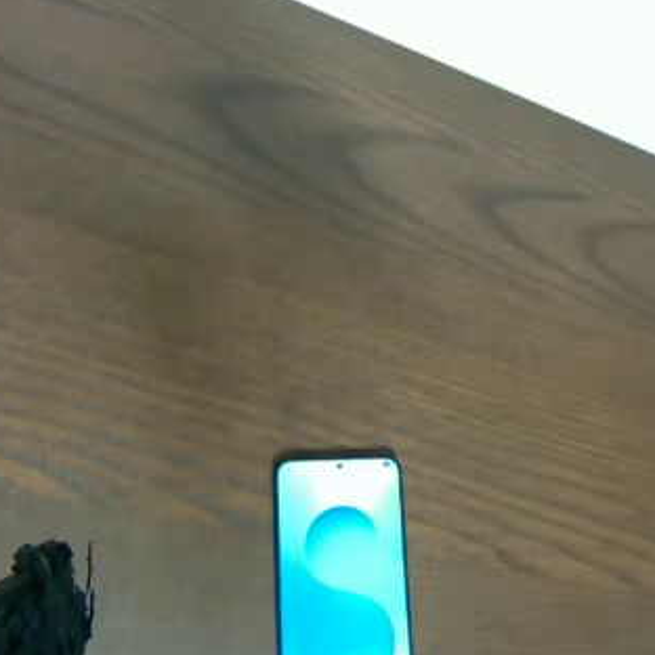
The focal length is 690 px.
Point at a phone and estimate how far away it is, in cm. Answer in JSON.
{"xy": [345, 601], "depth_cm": 37.4}
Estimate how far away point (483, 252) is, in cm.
47.4
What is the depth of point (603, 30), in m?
0.454
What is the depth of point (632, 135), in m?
0.551
